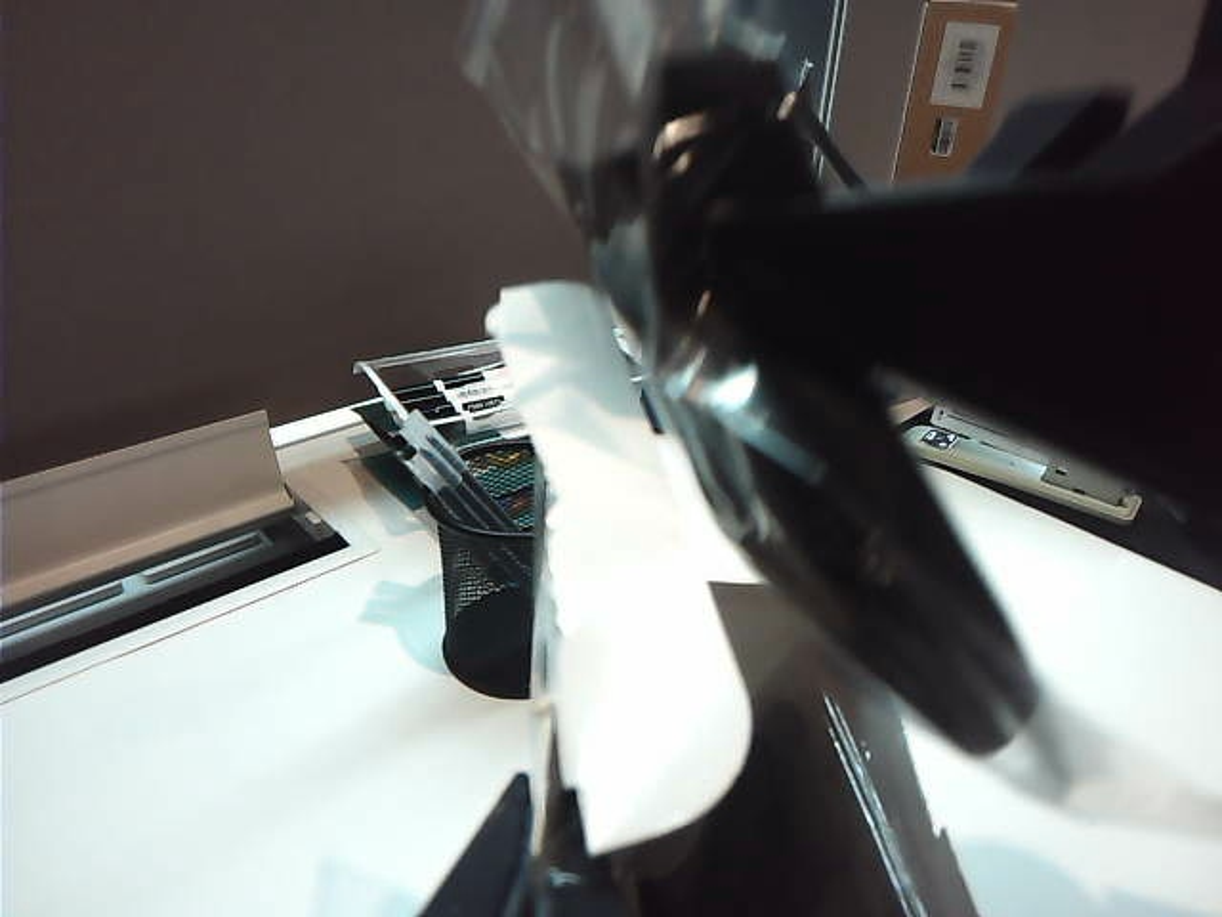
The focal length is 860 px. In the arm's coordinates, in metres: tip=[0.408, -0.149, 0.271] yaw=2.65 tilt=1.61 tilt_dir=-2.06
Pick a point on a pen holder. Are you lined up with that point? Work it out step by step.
Pen holder: at (485, 564)
Going straight down, the gripper lands at: (542, 808)
Offset right in the picture ≈ -0.071 m
Offset up in the picture ≈ 0.296 m
Picture right, in the arm's axes = (cos(yaw), sin(yaw)) = (cos(2.65), sin(2.65)) = (-0.882, 0.472)
Picture up, in the arm's axes = (-sin(yaw), cos(yaw)) = (-0.472, -0.882)
Move = offset right × picture right + offset up × picture up = -0.071 × (-0.882, 0.472) + 0.296 × (-0.472, -0.882) = (-0.077, -0.295) m
Target = tip + move = (0.408, -0.149) + (-0.077, -0.295) = (0.331, -0.444) m
Length of the move = √((-0.077)² + (-0.295)²) = 0.305 m
Lined up (within 0.02 m)? 0.305 ≥ 0.02, so no
